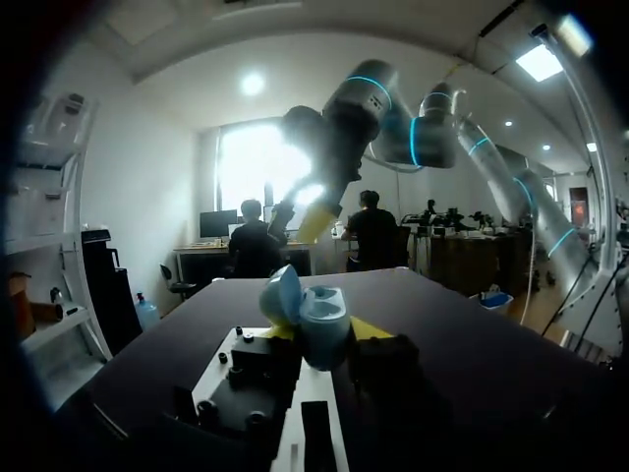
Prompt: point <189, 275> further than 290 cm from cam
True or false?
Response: False.

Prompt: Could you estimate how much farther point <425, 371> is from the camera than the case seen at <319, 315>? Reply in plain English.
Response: Around 9.1 cm deeper.

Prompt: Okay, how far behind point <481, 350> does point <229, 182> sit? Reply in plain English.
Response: 241.2 cm more distance.

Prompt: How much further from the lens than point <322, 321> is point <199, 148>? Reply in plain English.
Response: Roughly 231.8 cm.

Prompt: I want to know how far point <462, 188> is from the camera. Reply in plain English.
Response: About 248.7 cm from the camera.

